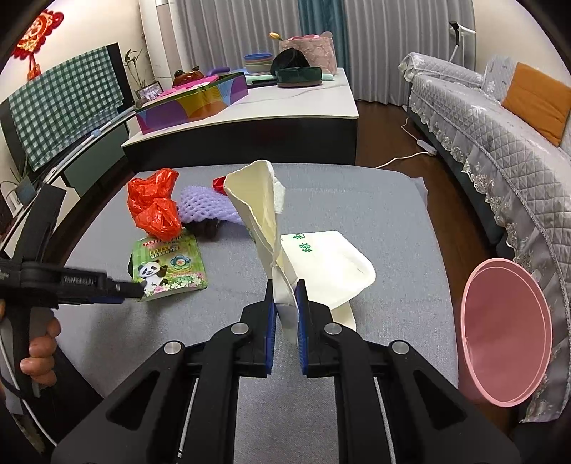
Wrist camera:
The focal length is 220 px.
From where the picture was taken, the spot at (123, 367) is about 0.172 meters away.
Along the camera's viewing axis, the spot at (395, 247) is 0.249 meters out.
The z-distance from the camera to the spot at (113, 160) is 1.072 meters.
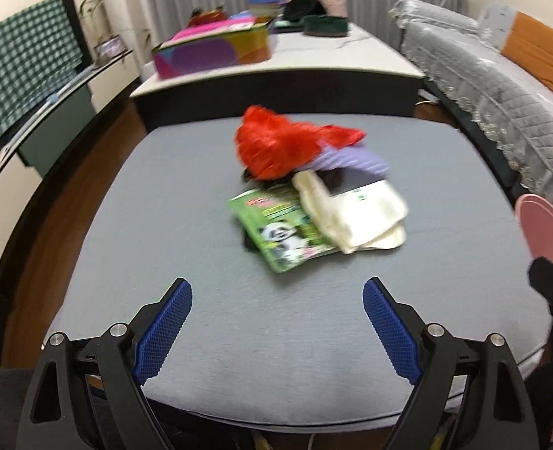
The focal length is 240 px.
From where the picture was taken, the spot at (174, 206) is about 0.322 meters away.
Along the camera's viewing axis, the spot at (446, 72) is 0.805 meters out.
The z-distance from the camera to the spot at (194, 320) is 0.228 meters.
